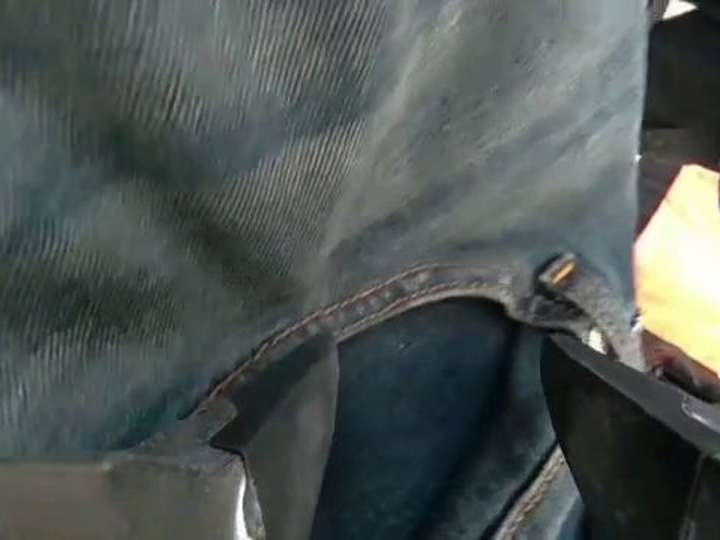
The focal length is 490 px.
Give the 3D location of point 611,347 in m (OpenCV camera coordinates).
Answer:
(0.072, 0.022, 0.134)

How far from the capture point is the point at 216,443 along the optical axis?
6.2 cm

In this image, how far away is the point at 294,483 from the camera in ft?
0.25

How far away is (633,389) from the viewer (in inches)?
2.89

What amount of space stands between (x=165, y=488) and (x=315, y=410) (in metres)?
0.05

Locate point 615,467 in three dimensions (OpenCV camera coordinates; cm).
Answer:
(4.0, 3.1, 7.3)

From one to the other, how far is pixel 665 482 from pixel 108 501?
0.07 metres

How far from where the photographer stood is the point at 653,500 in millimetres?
64

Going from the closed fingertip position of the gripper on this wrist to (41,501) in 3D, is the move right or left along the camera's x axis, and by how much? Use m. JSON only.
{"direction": "left", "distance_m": 0.042}

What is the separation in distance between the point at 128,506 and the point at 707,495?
6.2 centimetres

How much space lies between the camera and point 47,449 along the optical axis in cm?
8.6

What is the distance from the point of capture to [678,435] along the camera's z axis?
5.9 cm

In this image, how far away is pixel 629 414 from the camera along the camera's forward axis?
7.0 centimetres

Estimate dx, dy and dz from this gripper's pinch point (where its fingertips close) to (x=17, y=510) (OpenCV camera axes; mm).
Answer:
(-44, -2, -70)

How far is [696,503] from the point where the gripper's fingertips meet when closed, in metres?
0.06

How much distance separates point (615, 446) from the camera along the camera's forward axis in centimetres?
7.4

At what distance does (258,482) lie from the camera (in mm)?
63

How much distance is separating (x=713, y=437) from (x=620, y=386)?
1.7 cm

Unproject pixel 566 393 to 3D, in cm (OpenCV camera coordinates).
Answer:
(3.9, 2.4, 8.9)

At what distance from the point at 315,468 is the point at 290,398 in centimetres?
2.1

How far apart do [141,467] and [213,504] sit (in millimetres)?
15
